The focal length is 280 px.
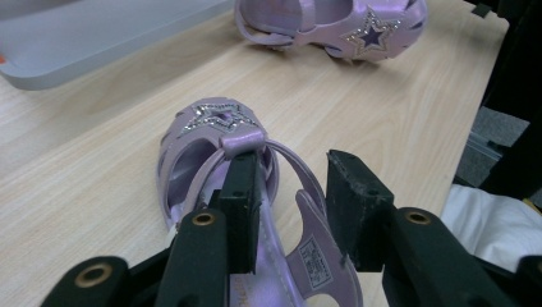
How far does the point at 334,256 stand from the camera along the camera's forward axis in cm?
9.9

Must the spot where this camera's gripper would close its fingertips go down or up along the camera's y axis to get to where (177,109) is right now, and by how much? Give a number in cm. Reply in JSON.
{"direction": "up", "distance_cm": 4.3}

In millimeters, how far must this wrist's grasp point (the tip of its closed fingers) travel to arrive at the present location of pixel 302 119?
125

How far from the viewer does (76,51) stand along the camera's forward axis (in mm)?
232

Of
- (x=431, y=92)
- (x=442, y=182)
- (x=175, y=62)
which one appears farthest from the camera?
(x=431, y=92)

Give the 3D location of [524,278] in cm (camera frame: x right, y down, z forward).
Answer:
(5.4, 2.6, 5.9)

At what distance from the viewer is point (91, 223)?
0.523 feet

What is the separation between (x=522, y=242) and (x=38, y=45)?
0.455 m

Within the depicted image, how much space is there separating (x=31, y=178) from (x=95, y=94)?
0.257 ft

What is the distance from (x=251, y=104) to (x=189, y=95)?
0.169ft

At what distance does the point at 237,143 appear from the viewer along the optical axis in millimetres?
105

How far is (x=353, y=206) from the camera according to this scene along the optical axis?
80mm

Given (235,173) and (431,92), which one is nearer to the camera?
(235,173)

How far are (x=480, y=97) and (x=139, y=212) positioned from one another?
0.333 metres

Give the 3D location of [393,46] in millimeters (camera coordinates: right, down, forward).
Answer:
(109, -96, 247)

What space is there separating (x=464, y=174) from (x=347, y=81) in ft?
2.845

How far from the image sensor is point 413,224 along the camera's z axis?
0.066 metres

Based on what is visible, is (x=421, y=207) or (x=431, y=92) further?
(x=431, y=92)

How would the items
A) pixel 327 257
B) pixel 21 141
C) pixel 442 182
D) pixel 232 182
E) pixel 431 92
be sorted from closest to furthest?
pixel 232 182, pixel 327 257, pixel 21 141, pixel 442 182, pixel 431 92

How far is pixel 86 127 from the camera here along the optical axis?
0.197 m

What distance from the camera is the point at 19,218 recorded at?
155mm

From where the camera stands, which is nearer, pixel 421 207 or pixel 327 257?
pixel 327 257

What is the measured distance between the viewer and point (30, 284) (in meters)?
0.138

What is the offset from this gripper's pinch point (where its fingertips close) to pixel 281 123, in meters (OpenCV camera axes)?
(-0.001, -0.032, 0.113)

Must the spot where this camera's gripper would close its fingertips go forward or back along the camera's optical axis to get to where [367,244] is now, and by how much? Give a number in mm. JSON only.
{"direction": "back", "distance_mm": 36}

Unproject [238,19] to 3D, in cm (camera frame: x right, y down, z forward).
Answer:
(-3.1, -12.6, 26.0)

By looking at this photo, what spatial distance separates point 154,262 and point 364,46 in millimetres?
248
